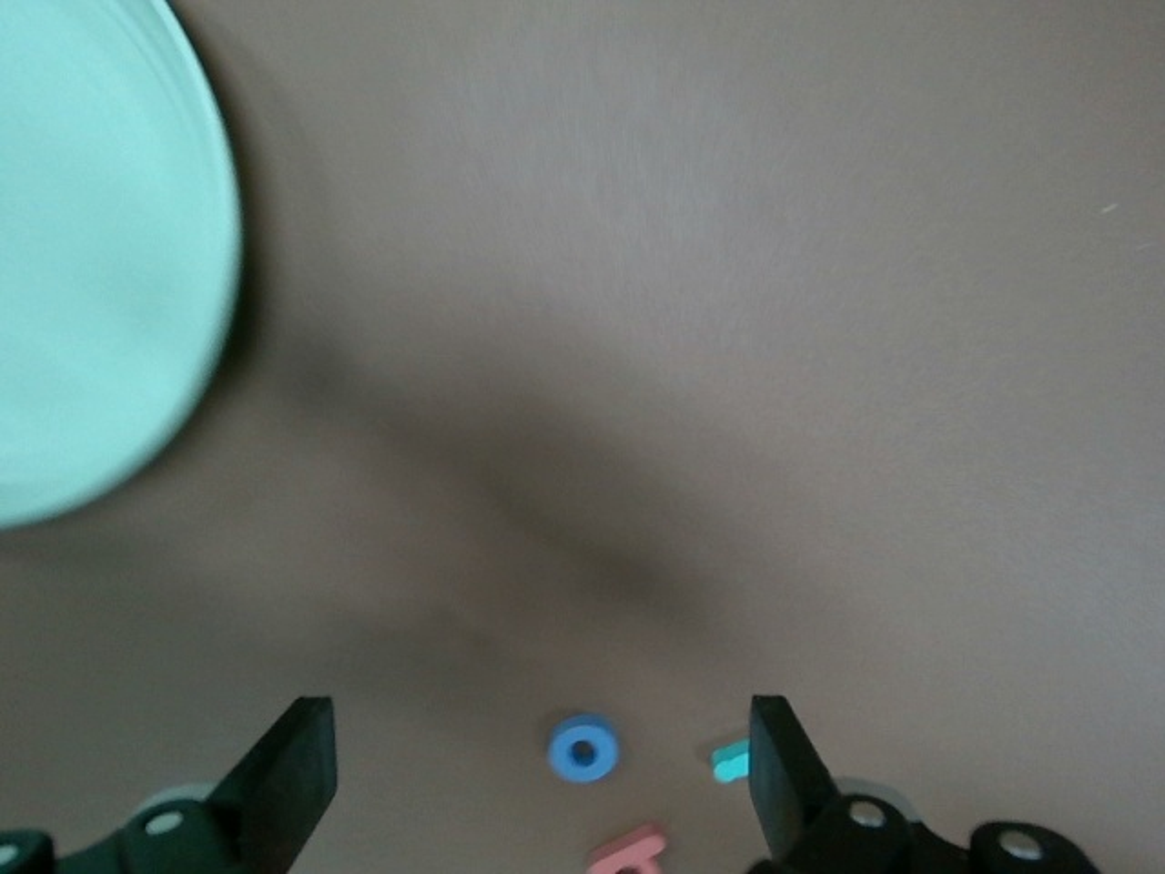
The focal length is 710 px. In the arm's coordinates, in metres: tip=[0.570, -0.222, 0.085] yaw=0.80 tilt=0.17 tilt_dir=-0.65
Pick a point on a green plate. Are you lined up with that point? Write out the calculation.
Green plate: pixel (119, 192)
Spot straight below the gripper: (553, 551)
Gap right in the picture ≈ -0.131 m
Gap up in the picture ≈ 0.125 m
Picture right, in the arm's axes = (cos(yaw), sin(yaw)) = (cos(0.80), sin(0.80)) = (0.697, 0.717)
Picture up, in the arm's axes = (-sin(yaw), cos(yaw)) = (-0.717, 0.697)
Move = gap right × picture right + gap up × picture up = -0.131 × (0.697, 0.717) + 0.125 × (-0.717, 0.697) = (-0.181, -0.007) m
Goal = tip + move = (0.570, -0.222) + (-0.181, -0.007) = (0.389, -0.229) m
Length of the move = √((-0.181)² + (-0.007)²) = 0.181 m
Lined up (within 0.02 m)? 0.181 ≥ 0.02, so no
